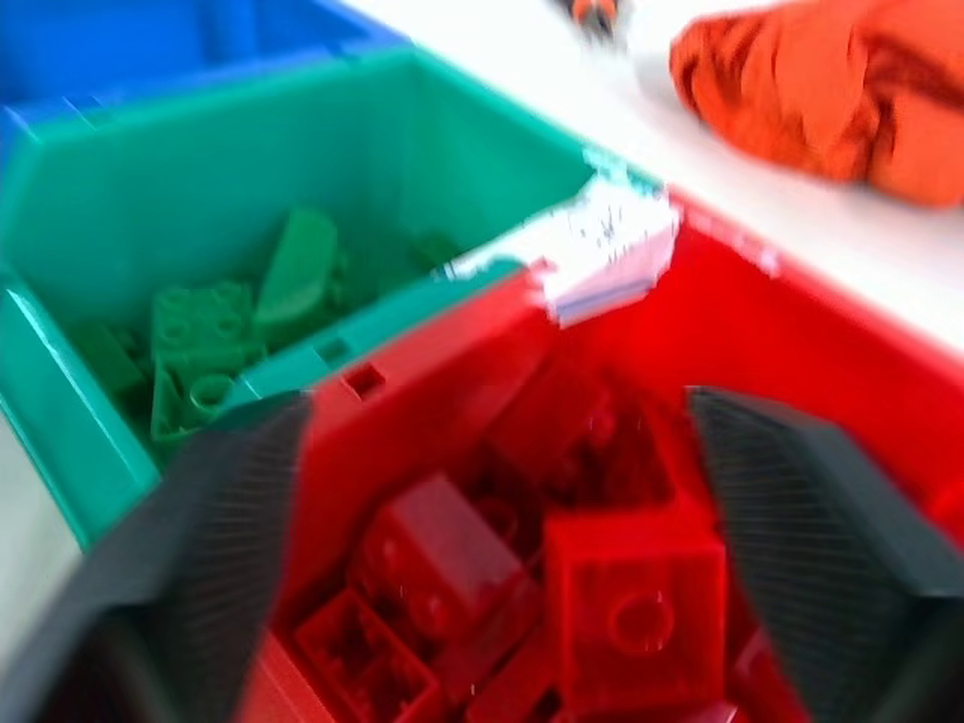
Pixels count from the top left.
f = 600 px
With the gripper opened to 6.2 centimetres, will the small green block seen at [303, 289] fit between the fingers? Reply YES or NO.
YES
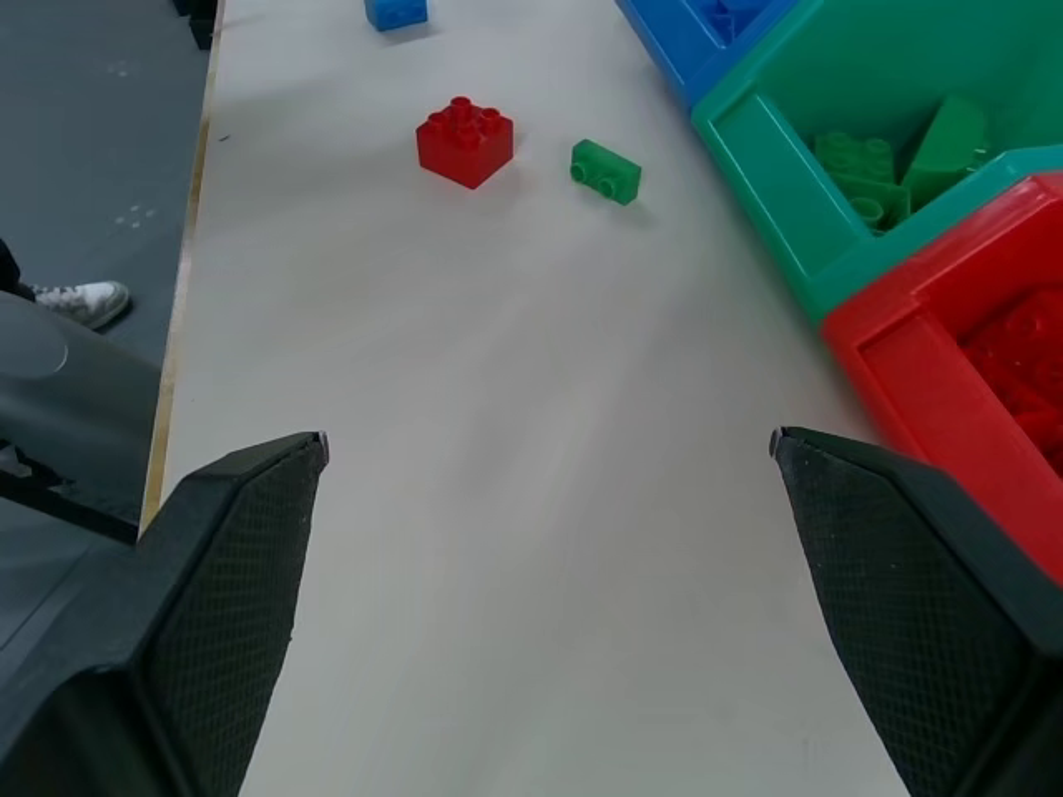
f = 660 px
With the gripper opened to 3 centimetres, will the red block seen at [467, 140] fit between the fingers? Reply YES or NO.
NO
